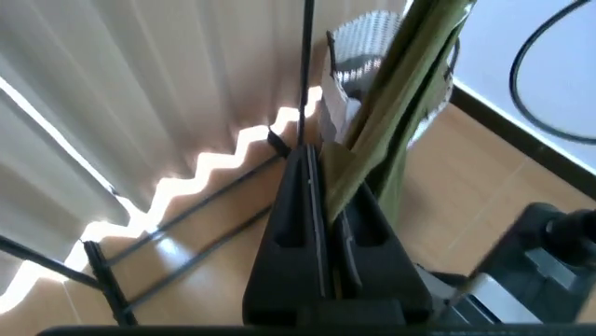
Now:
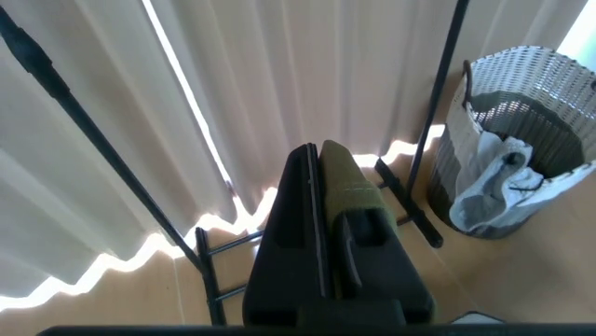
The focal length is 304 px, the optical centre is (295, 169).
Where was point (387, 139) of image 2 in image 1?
[273, 107]
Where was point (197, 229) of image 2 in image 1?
[86, 243]
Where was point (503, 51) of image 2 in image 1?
[360, 17]
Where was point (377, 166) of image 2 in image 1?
[269, 138]
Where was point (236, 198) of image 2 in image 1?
[122, 199]
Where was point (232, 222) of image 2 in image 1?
[125, 225]
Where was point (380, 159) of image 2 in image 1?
[270, 129]
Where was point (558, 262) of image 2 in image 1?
[422, 194]
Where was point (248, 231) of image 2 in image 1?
[147, 230]
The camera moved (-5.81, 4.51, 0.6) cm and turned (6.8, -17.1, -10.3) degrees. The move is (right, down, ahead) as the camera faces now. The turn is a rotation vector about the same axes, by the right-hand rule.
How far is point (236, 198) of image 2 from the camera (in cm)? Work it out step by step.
Same point in image 1: (122, 199)
Lens distortion: small
Without the rotation = (122, 199) rotated by (-6.8, 17.1, 10.3) degrees = (220, 210)
Disparity in x = 220 − 236 = -16 px
Pixels from centre = 220 − 295 = -75 px
Depth = (focal length × move right − pixels from centre × move ahead) / disparity = (304 × (-5.81) − (-75) × 0.6) / (-16) = (-1766.24 − (-45)) / (-16) = -1721.24 / (-16) = 107.6 cm
